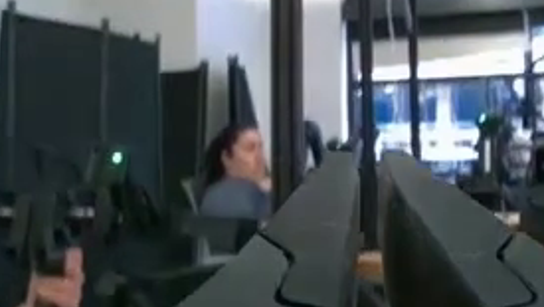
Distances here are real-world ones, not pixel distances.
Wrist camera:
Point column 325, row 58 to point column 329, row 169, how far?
4.21 m
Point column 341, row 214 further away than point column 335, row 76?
no
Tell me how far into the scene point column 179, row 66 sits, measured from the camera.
4.04 m
